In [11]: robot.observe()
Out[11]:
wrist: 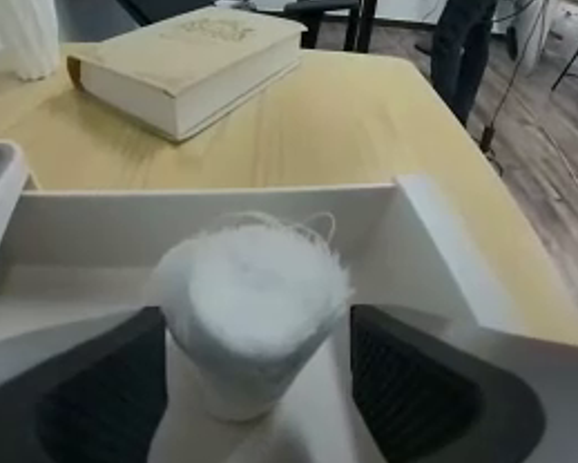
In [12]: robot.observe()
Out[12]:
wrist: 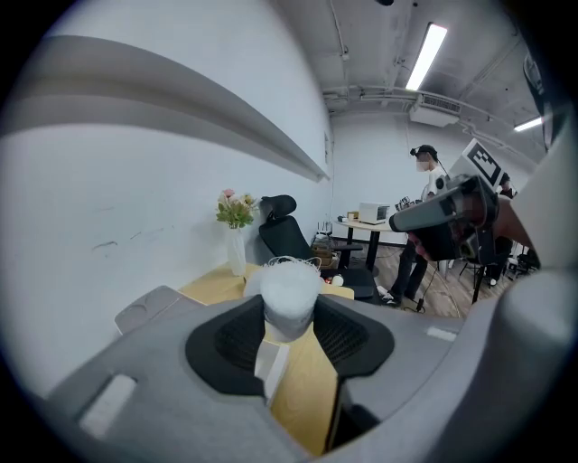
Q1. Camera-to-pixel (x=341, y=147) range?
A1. 2.890 m.

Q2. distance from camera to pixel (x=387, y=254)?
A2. 2.447 m, roughly.

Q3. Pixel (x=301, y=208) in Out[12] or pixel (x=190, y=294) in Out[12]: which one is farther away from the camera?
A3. Pixel (x=301, y=208) in Out[12] is deeper.

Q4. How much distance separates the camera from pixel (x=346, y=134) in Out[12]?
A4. About 2.775 m.

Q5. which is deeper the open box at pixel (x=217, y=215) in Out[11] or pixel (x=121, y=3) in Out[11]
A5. The more distant is pixel (x=121, y=3) in Out[11].

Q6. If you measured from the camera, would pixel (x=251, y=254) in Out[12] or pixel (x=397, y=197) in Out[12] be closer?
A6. The closer one is pixel (x=251, y=254) in Out[12].

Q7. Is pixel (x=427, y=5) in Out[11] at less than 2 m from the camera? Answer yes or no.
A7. No

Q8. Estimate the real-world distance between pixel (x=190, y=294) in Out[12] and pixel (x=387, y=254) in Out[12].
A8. roughly 3.187 m

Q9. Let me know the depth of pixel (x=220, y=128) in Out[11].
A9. It's 0.278 m away.

